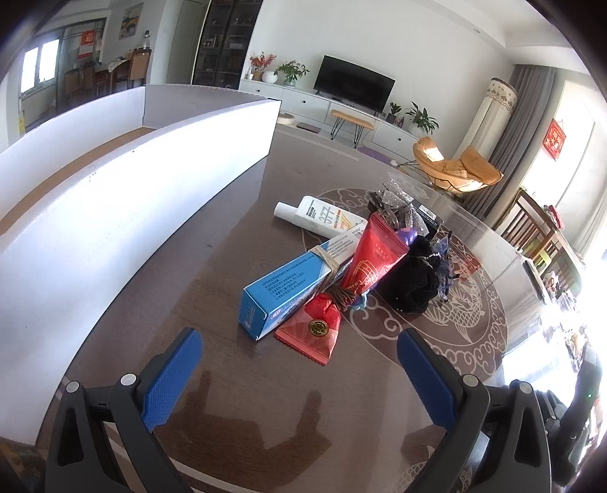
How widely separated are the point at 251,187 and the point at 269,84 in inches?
111.99

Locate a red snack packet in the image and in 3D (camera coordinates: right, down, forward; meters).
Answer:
[357,284], at (0.046, 0.017, 0.176)

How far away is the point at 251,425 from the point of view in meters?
0.121

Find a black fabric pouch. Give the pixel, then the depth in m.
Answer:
[412,283], 0.209 m

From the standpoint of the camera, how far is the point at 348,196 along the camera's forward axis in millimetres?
347

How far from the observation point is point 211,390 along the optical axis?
0.130 m

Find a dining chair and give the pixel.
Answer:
[535,228]

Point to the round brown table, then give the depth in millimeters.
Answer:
(213, 273), 191 millimeters

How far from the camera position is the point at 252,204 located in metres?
0.268

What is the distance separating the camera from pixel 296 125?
7.562ft

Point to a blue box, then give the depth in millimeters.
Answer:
(283, 294), 146 millimeters

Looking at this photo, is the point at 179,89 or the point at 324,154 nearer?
the point at 179,89

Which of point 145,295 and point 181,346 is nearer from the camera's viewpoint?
point 181,346

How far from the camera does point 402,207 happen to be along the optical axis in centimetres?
27.6

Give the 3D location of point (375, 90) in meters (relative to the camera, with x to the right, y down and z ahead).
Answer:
(0.909, -2.012, 2.069)

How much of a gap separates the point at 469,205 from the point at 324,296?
2.832 meters

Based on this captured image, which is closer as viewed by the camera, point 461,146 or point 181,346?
point 181,346

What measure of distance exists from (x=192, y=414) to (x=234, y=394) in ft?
0.106

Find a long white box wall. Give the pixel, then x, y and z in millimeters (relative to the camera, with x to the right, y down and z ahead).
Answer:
(125, 190), at (-104, -44, 109)

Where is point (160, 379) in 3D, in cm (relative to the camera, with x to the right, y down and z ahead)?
(-5.0, 4.2, 6.7)

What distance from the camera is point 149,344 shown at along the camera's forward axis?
135 millimetres

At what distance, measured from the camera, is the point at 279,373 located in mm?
151

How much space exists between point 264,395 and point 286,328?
0.175 ft
